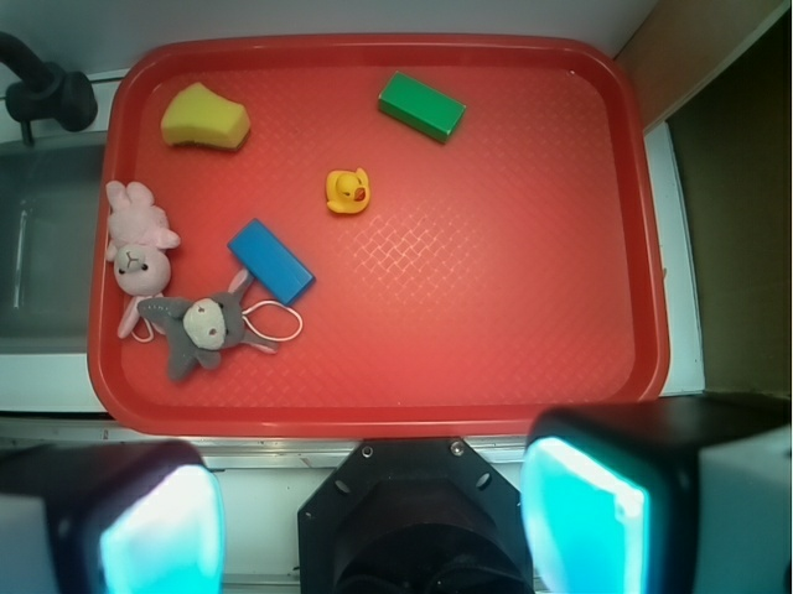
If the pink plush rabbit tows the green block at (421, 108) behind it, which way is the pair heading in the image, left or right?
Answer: Left.
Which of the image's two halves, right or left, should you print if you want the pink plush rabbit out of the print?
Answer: Right.
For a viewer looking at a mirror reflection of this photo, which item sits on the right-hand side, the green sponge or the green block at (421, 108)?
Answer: The green sponge.
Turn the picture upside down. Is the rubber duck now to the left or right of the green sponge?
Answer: Left.
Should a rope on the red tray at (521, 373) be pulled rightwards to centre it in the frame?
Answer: No.
